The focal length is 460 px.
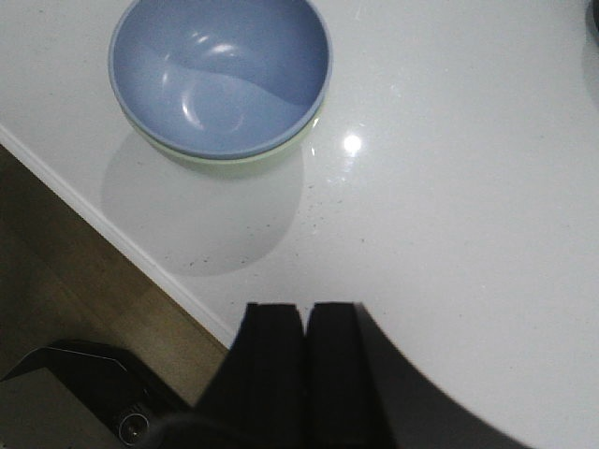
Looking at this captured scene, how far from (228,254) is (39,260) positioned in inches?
33.98

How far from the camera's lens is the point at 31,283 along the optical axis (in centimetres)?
98.0

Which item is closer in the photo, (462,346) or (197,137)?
(462,346)

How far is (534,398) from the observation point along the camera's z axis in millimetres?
282

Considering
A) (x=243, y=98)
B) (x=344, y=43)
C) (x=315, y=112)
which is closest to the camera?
(x=315, y=112)

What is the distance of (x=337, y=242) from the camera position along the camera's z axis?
31.4 centimetres

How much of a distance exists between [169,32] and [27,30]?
141 millimetres

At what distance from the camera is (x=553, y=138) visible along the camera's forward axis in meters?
0.360

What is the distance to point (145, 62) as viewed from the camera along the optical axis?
305 mm

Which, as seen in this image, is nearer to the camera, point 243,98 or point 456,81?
point 243,98

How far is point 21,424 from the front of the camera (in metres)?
0.635

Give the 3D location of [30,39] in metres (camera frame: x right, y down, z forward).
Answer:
(-0.210, -0.137, 0.367)

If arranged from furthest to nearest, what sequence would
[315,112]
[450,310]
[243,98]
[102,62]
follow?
[102,62] > [243,98] > [450,310] > [315,112]

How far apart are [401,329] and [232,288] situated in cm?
11.1

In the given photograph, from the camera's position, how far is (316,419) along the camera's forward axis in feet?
0.261

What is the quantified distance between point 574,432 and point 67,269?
38.32 inches

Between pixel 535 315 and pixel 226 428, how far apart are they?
0.285 m

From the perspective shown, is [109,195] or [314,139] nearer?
[109,195]

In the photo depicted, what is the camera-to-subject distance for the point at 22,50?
36.2cm

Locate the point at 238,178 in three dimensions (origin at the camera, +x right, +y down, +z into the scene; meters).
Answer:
(-0.042, -0.025, 0.329)

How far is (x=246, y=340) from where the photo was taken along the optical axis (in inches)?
3.76

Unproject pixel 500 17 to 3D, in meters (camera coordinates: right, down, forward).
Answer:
(0.179, -0.173, 0.409)

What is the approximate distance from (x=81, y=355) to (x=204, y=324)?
70.1cm
